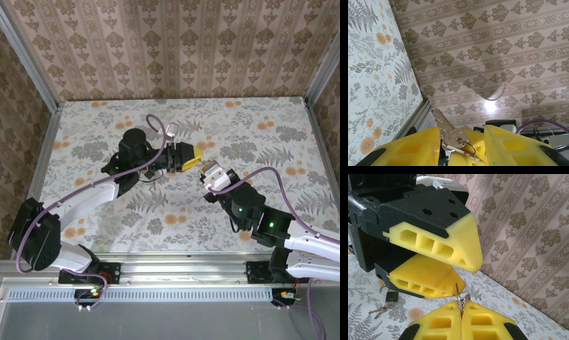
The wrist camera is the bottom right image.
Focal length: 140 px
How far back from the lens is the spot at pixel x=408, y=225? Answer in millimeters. Estimated at 71 millimeters.
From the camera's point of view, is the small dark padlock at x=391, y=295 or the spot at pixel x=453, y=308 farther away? The small dark padlock at x=391, y=295 lies farther out.
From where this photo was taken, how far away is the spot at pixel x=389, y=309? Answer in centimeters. I'd estimate 35.6 centimeters.
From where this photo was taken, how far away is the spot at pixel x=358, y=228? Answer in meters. About 0.082 meters from the camera.
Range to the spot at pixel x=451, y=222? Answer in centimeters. It's roughly 7.7 centimeters from the lens.
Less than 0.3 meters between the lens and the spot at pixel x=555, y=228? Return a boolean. False
